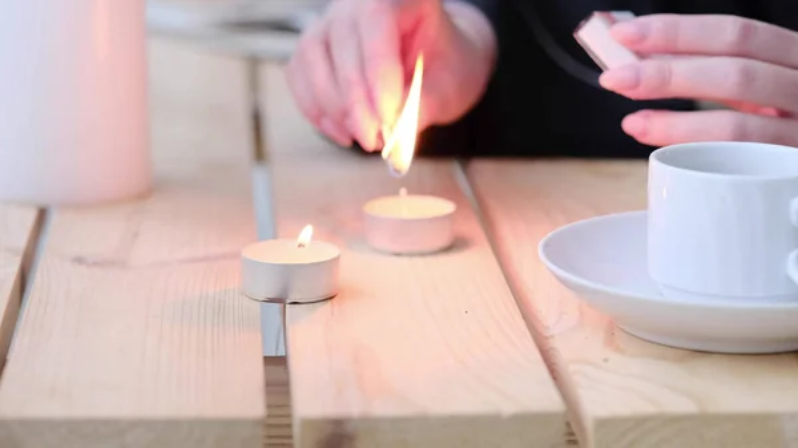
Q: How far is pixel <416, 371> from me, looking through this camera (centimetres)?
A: 65.1 centimetres
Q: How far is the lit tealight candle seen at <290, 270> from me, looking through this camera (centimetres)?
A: 71.3 centimetres
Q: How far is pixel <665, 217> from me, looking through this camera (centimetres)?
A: 67.4 centimetres
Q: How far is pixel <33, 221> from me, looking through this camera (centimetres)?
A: 82.9 centimetres
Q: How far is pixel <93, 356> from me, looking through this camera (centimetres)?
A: 66.5 centimetres
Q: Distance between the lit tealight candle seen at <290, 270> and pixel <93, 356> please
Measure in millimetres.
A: 90 millimetres
